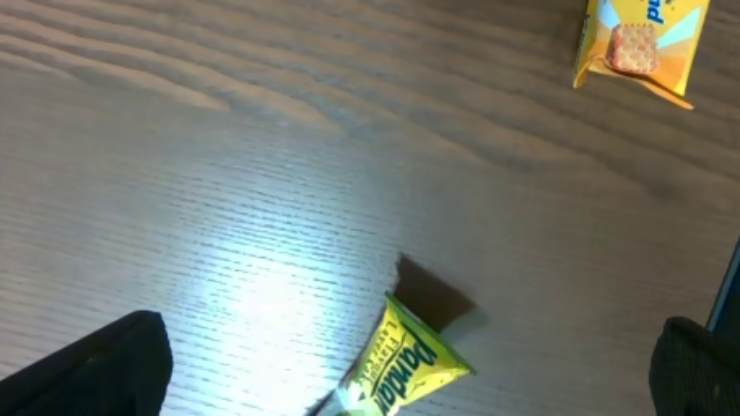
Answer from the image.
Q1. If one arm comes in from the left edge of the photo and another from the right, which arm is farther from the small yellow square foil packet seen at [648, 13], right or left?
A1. left

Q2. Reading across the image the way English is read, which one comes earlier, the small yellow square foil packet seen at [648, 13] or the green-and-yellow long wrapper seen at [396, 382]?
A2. the green-and-yellow long wrapper

